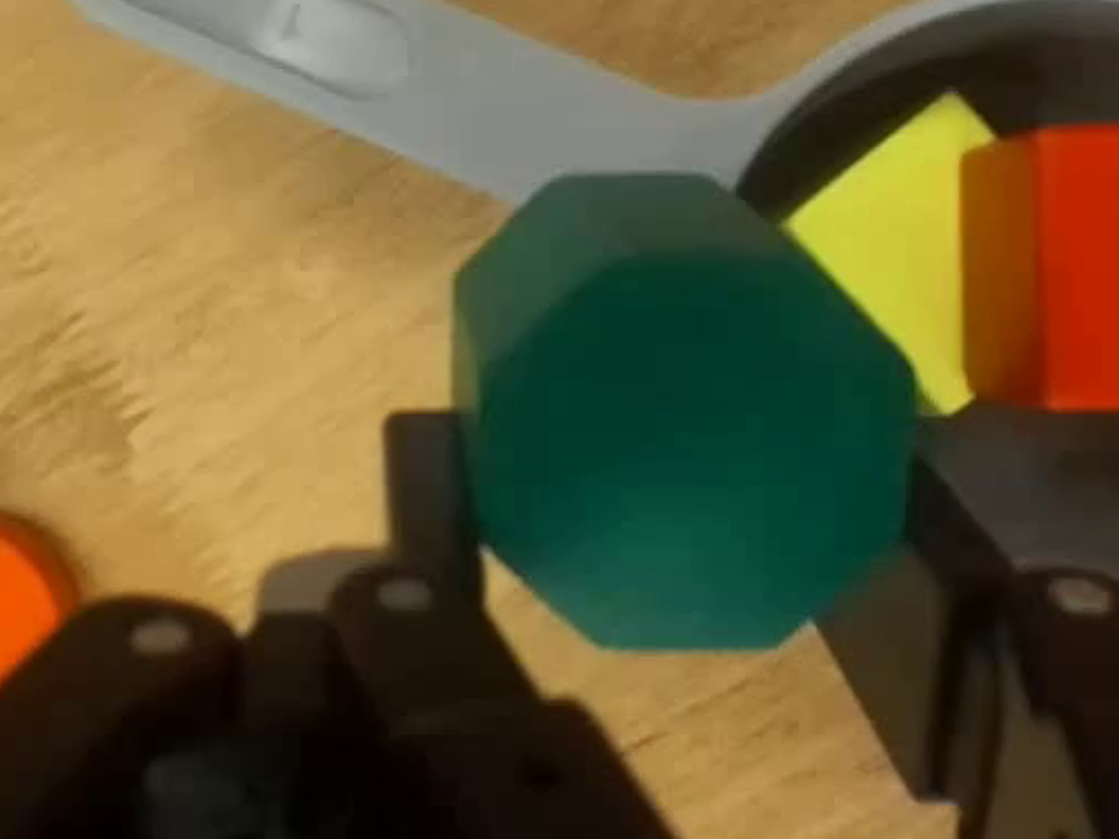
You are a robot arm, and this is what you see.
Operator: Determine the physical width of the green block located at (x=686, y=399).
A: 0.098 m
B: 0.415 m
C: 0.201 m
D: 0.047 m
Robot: D
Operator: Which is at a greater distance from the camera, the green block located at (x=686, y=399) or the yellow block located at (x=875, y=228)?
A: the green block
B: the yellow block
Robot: B
